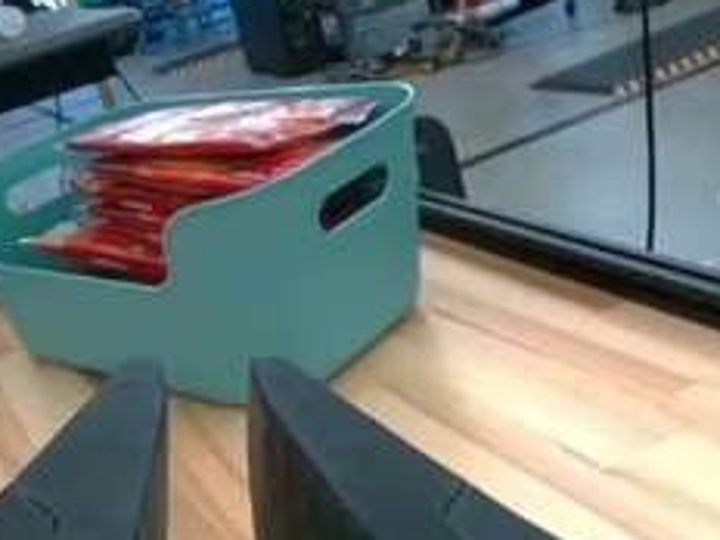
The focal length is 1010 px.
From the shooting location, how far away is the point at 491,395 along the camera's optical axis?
491mm

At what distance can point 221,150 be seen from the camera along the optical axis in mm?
551

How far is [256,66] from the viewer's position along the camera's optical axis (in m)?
4.96

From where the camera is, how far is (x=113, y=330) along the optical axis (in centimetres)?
53.0

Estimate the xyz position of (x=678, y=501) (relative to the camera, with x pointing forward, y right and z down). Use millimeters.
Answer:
(403, 110, 83)

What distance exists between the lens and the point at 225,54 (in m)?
5.09

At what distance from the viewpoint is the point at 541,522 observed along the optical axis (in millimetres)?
402

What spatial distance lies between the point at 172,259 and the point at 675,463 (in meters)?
0.22

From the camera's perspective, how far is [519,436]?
0.46m

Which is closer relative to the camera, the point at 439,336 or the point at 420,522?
the point at 420,522

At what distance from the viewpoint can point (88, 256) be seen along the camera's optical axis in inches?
22.75

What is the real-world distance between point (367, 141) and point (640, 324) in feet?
0.52

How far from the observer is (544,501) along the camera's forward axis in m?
0.41

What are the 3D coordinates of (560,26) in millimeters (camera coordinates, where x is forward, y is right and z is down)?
(4691, 841, -1077)

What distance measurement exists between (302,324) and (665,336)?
0.17 meters

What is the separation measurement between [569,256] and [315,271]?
6.43 inches

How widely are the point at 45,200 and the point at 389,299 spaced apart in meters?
0.26

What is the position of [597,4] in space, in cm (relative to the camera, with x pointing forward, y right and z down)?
(491.3, 104.3, -122.1)

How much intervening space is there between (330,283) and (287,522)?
0.41 metres
